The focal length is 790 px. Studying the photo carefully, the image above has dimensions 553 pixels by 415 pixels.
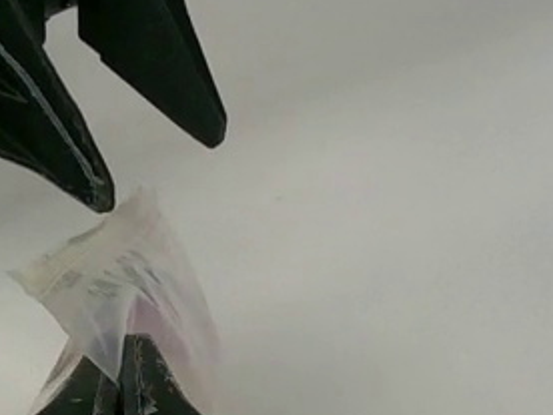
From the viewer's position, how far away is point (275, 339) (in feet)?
1.79

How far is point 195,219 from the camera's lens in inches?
23.91

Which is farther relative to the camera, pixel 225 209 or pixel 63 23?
pixel 63 23

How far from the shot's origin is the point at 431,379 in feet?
1.75

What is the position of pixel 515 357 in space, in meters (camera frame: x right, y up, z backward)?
(0.157, -0.101, -0.551)

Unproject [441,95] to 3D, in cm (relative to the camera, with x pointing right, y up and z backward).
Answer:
(13.9, 9.6, -71.6)

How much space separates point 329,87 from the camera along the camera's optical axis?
2.342 feet

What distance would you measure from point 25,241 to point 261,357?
0.661 ft

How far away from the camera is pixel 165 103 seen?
26.1 centimetres

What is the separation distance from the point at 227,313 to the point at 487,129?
0.934 ft

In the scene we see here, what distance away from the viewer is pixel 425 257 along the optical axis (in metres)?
0.60

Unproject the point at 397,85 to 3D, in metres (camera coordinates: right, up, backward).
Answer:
(0.103, 0.106, -0.721)

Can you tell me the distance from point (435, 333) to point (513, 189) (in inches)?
6.11

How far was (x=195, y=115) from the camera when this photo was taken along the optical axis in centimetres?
25.4

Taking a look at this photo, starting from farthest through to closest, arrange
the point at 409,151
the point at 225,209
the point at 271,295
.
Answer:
the point at 409,151, the point at 225,209, the point at 271,295

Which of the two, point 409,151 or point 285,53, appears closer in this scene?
point 409,151

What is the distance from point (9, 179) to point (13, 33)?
436 millimetres

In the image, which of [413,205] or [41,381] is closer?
[41,381]

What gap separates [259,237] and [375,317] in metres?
0.10

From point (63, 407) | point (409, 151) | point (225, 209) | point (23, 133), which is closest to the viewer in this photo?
point (63, 407)

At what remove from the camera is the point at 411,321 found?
56.3 centimetres

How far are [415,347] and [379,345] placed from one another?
0.94 inches

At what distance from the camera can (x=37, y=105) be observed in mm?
214
